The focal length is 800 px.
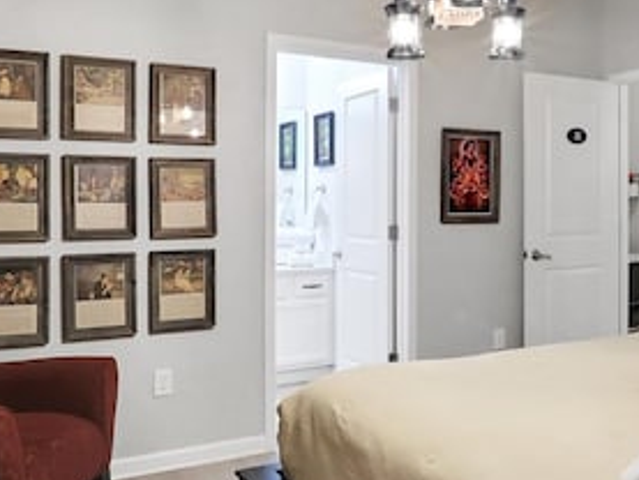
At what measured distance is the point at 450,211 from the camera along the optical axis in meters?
4.60

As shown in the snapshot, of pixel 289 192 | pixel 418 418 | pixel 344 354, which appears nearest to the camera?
pixel 418 418

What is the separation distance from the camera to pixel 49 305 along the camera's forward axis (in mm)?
3826

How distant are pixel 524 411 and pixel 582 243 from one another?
3.14 metres

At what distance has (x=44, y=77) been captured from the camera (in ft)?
12.3

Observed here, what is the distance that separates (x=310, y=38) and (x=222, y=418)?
76.9 inches

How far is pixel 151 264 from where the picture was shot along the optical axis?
3967 millimetres

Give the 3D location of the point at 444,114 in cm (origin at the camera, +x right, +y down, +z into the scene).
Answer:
(72, -72, 456)

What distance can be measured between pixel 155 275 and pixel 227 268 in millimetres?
333

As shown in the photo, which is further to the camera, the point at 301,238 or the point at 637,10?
the point at 301,238

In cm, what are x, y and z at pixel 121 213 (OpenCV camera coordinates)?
(-87, -13, 391)

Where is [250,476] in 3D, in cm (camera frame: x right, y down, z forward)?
(-21, 78, 281)

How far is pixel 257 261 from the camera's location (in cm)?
417

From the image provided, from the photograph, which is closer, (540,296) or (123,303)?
(123,303)

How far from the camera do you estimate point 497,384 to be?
2353 millimetres

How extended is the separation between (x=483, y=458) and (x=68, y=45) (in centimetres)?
282

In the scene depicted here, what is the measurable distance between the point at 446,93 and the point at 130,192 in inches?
70.8

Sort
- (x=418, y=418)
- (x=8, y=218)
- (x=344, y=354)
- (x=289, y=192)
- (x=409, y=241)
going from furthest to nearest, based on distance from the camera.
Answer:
(x=289, y=192), (x=344, y=354), (x=409, y=241), (x=8, y=218), (x=418, y=418)

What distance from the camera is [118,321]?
3.94 m

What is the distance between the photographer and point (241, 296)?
4.15m

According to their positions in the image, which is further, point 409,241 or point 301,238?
point 301,238

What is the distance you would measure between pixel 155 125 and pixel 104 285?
0.76 m

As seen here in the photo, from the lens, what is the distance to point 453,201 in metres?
4.60
